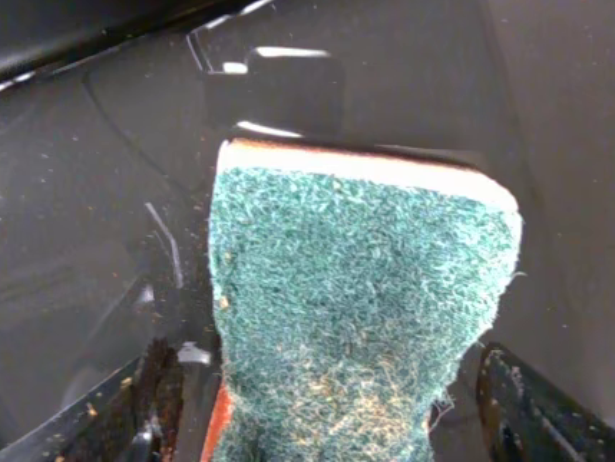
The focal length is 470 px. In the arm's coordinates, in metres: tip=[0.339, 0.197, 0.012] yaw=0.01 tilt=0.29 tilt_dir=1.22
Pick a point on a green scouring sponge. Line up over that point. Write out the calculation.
Green scouring sponge: at (364, 241)
Where the gripper would land: (324, 370)
Gap right in the picture ≈ 0.005 m
Gap up in the picture ≈ 0.029 m
Picture right, in the arm's axes = (cos(yaw), sin(yaw)) = (cos(0.01), sin(0.01)) = (1.000, 0.010)
Picture up, in the arm's axes = (-sin(yaw), cos(yaw)) = (-0.010, 1.000)
Move = gap right × picture right + gap up × picture up = 0.005 × (1.000, 0.010) + 0.029 × (-0.010, 1.000) = (0.005, 0.029) m
New position = tip + move = (0.339, 0.197) + (0.005, 0.029) = (0.344, 0.226) m
Distance to move = √(0.005² + 0.029²) = 0.029 m
Lined up before moving (within 0.02 m)? 0.029 ≥ 0.02, so no
